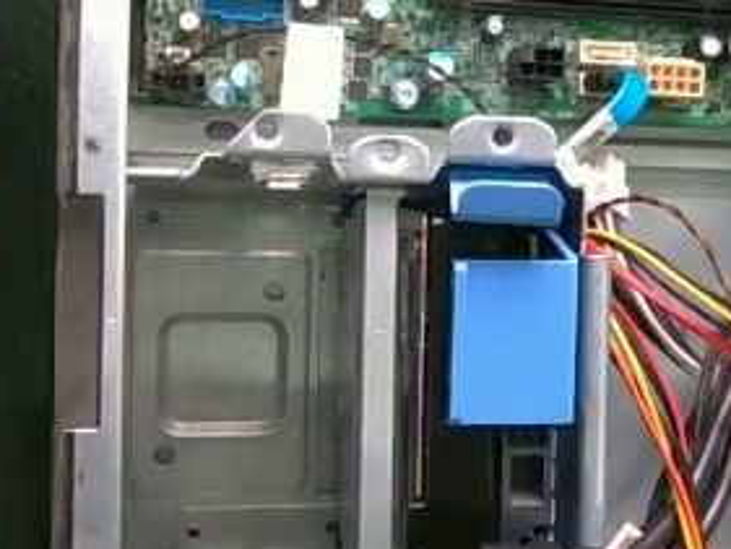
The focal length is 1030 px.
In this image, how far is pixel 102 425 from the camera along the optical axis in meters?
0.148

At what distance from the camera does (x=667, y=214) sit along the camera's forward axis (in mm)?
319

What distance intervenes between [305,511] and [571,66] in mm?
155

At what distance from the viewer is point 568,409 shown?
16.4 cm

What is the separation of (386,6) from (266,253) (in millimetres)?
81

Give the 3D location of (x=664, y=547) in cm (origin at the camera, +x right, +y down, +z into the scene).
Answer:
(7.5, 6.8, 25.5)

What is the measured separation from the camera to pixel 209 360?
313 millimetres

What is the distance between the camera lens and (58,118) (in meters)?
0.138

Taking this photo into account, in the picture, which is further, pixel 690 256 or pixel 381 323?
pixel 690 256

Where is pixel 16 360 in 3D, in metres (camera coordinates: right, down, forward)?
(-0.045, 0.011, 0.139)

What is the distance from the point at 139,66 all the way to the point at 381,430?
0.160 metres

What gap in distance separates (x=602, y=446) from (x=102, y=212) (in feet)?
0.292

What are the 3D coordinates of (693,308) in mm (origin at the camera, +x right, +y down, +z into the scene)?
(80, 8, 247)

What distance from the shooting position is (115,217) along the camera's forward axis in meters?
0.145

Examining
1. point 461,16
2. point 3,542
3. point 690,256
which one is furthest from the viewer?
point 690,256

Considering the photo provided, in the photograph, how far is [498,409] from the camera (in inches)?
6.39

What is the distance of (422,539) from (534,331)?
0.125ft

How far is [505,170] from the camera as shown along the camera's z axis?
161mm

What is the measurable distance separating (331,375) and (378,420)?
0.501 ft

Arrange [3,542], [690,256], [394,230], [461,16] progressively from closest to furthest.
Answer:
[3,542] < [394,230] < [461,16] < [690,256]

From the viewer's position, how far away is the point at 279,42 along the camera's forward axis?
289mm

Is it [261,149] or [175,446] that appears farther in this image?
[175,446]

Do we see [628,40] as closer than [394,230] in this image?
No
